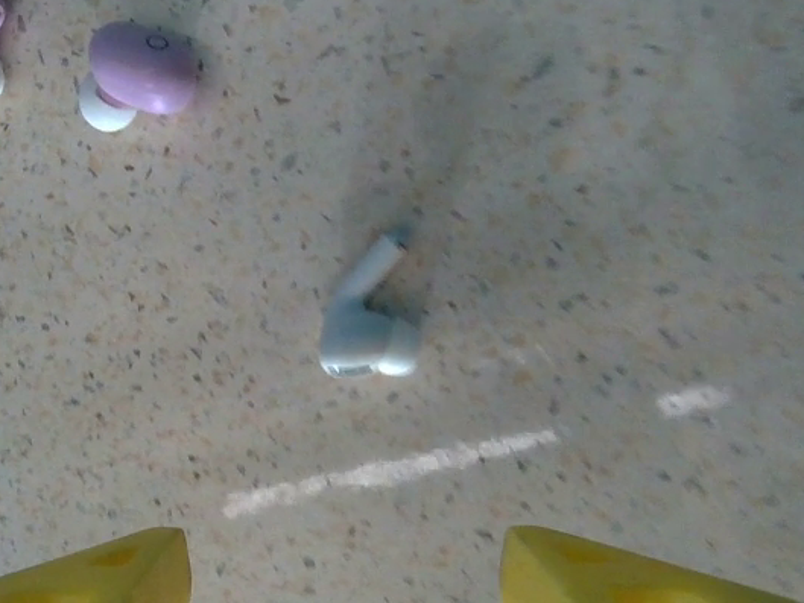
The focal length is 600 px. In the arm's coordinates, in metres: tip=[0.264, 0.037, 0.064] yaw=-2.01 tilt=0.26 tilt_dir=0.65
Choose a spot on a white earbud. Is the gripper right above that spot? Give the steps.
White earbud: at (368, 334)
Spot straight below the gripper: (394, 406)
Gap right in the picture ≈ -0.005 m
Gap up in the picture ≈ 0.022 m
Picture right, in the arm's axes = (cos(yaw), sin(yaw)) = (cos(-2.01), sin(-2.01)) = (-0.425, -0.905)
Picture up, in the arm's axes = (-sin(yaw), cos(yaw)) = (0.905, -0.425)
Move = gap right × picture right + gap up × picture up = -0.005 × (-0.425, -0.905) + 0.022 × (0.905, -0.425) = (0.022, -0.005) m
New position = tip + move = (0.264, 0.037) + (0.022, -0.005) = (0.286, 0.032) m
Length of the move = √(0.022² + (-0.005)²) = 0.023 m
Lined up (within 0.02 m)? 0.023 ≥ 0.02, so no
